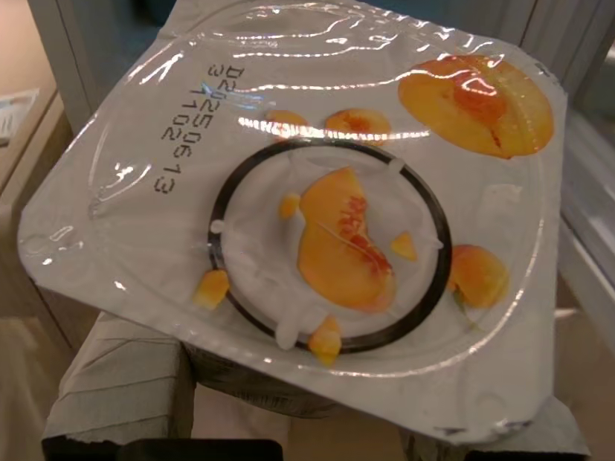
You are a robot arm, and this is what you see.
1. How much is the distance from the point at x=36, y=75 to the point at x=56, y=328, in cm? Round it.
They're about 29 cm apart.
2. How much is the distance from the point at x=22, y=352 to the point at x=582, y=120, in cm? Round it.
They're about 68 cm apart.
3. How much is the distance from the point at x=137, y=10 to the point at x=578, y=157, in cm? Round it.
They're about 41 cm apart.
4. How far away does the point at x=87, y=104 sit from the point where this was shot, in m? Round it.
0.39 m.
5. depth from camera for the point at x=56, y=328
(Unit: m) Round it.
I'd say 0.43 m.
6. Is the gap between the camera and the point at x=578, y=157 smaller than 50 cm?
yes
